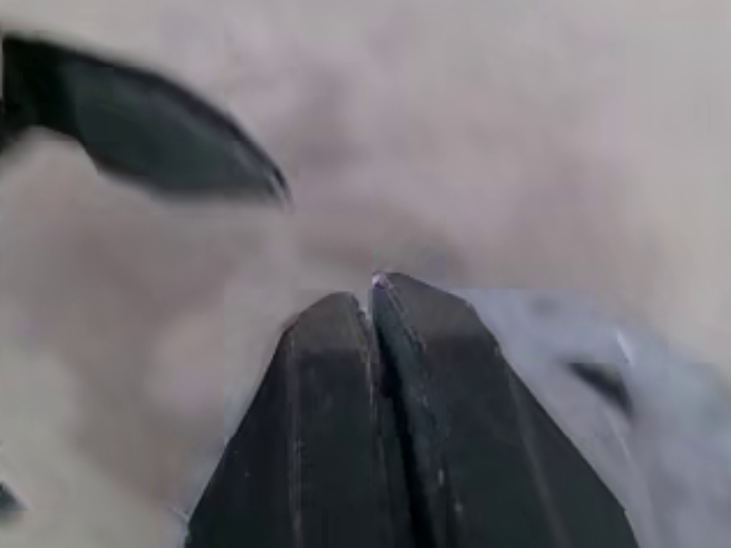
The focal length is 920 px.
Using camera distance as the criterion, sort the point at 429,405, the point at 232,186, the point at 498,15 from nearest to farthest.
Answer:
1. the point at 429,405
2. the point at 232,186
3. the point at 498,15

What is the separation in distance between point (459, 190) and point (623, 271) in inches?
2.21

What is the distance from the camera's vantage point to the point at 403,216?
0.847ft

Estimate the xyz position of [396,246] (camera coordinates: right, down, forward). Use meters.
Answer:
(0.008, -0.008, 0.251)

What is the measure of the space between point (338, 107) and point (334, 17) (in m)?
0.064

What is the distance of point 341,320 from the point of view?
0.084 metres

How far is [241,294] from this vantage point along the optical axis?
25.5 cm

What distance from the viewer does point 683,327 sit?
20.4cm

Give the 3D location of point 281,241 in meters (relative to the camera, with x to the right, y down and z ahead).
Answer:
(-0.025, -0.010, 0.267)

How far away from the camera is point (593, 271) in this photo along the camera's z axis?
0.224 metres

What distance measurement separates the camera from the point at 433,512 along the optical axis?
6.3 cm

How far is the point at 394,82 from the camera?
307 millimetres

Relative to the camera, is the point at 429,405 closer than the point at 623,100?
Yes

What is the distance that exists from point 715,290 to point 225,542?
0.558 ft

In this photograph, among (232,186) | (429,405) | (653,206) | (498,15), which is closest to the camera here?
(429,405)

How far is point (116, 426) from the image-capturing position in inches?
9.14

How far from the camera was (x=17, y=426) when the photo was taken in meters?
0.242

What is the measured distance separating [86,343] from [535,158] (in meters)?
0.138

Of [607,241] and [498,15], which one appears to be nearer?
[607,241]

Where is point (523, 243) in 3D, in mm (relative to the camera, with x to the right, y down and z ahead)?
(40, -8, 237)

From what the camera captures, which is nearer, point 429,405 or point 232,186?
point 429,405

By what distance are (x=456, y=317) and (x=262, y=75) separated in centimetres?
27.0
